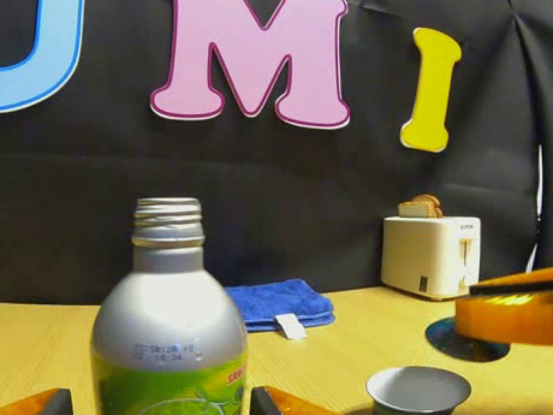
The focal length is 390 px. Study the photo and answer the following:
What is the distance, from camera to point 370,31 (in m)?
0.587

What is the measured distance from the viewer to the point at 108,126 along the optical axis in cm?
41.6

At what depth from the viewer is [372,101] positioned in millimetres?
603

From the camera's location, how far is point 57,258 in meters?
0.419

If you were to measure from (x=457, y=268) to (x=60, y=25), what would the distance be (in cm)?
69.2

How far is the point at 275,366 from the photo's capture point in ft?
1.112

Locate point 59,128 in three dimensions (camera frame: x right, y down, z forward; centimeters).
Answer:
(-24.8, -11.0, 38.9)

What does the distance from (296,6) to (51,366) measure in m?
0.600

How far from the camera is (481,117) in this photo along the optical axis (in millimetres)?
727

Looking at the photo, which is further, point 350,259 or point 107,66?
point 350,259

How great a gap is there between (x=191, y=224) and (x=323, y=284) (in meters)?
0.522

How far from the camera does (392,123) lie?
63.2 cm

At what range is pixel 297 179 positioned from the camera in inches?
22.03

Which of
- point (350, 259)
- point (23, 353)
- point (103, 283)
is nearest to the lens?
point (23, 353)

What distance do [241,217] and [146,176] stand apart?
147 millimetres

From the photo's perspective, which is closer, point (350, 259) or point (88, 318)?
point (88, 318)

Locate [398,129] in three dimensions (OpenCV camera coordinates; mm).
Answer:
(220, -150, 641)

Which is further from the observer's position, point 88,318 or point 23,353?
point 88,318

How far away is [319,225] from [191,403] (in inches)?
19.62

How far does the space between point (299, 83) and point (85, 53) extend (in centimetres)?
29.0

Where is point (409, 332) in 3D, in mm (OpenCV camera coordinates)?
(173, 168, 436)

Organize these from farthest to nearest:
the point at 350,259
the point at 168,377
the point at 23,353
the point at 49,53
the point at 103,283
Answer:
the point at 350,259 > the point at 103,283 > the point at 49,53 > the point at 23,353 > the point at 168,377

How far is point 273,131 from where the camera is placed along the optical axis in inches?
20.51
